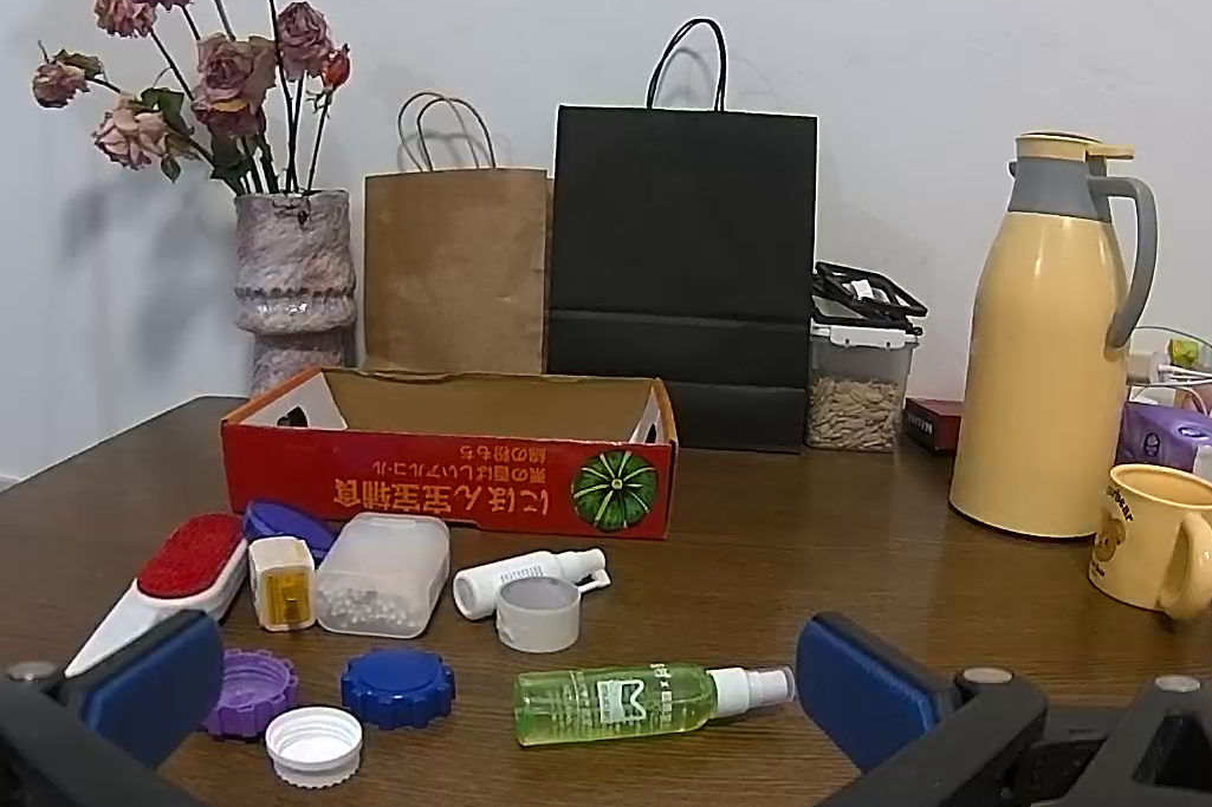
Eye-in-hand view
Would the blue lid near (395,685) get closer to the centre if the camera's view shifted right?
no
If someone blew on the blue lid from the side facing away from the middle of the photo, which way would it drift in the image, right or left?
right
